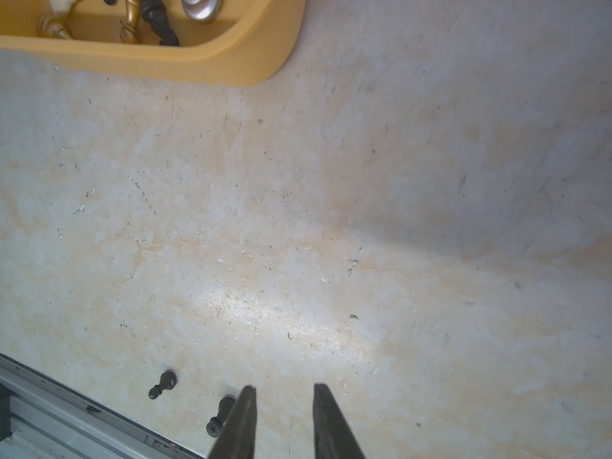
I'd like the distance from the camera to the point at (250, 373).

20.8 cm.

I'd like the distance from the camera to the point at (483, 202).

16.3 cm.

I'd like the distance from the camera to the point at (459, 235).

16.7 cm.

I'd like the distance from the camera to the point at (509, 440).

17.3 cm.

